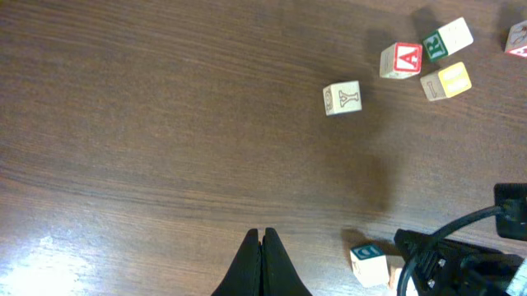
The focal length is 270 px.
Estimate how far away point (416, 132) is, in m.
0.316
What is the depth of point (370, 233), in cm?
31.8
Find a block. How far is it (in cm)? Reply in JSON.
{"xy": [341, 93], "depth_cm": 27.7}
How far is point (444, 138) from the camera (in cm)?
31.8
